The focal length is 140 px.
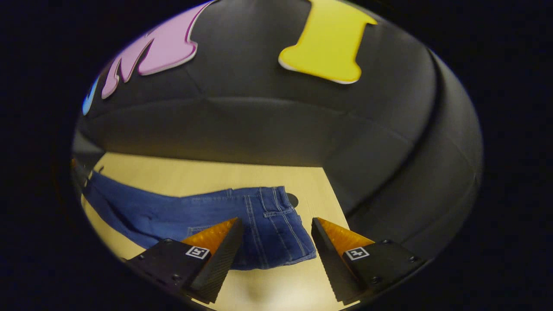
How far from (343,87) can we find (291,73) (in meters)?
0.108

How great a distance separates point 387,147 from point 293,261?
0.412 m

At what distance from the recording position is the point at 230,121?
270 millimetres

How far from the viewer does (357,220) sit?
434mm

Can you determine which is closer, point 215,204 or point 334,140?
point 215,204

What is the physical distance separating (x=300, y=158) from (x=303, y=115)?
16.1 cm

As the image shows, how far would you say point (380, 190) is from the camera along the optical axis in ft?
1.242

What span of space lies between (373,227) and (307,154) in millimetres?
403

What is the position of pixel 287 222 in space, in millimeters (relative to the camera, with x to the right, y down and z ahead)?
(17, 127, 221)

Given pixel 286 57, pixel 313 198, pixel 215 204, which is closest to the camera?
pixel 286 57

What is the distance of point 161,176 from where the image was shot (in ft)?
0.954

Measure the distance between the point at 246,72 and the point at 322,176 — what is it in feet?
1.213

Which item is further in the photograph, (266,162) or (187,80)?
(266,162)

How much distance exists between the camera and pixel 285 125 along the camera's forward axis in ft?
0.966

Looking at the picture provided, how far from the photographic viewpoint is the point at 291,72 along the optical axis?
0.194 m

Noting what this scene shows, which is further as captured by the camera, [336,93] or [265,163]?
[265,163]

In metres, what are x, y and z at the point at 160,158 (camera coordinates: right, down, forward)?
(-0.390, -0.003, 0.337)

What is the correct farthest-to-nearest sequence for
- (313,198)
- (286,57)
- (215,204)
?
1. (313,198)
2. (215,204)
3. (286,57)

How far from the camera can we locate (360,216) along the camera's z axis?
16.87 inches

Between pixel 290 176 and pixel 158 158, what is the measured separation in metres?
0.441

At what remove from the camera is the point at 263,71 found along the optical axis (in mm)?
186

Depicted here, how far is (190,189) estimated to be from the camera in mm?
290

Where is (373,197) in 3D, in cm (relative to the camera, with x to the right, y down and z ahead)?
(35.2, 15.9, 40.3)
